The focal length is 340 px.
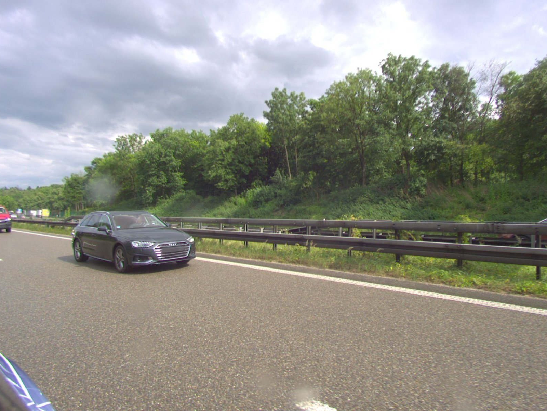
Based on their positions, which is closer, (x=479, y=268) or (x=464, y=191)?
(x=479, y=268)

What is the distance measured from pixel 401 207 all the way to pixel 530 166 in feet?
89.2

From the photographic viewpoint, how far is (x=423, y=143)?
34.1 metres

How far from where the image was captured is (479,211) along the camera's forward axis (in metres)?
29.3

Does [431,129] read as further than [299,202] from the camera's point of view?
No

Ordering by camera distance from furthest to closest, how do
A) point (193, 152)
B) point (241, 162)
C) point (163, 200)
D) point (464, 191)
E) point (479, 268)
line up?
point (193, 152) > point (163, 200) > point (241, 162) > point (464, 191) > point (479, 268)

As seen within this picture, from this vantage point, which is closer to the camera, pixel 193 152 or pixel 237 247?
pixel 237 247

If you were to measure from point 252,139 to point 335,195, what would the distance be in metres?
21.9

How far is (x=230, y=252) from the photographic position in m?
10.9

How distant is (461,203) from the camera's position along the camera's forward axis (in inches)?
1239

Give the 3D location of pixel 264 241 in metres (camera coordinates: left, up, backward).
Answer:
(0.27, -1.06, -10.32)

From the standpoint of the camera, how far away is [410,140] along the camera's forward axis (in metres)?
32.9

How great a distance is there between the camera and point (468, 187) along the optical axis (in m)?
33.7

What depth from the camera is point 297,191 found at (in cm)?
4663

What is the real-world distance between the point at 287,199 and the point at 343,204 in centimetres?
858

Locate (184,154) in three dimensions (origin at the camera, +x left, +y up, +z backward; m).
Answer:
(20.02, 11.04, -77.60)

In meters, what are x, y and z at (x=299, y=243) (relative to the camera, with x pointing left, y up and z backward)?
(-0.73, -1.01, -9.42)

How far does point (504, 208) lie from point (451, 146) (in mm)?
8591

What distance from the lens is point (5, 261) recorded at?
1077cm

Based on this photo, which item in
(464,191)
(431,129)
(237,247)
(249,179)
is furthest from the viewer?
(249,179)

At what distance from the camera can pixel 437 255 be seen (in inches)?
269

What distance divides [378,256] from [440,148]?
2993 centimetres

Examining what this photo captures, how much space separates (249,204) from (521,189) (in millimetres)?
33007
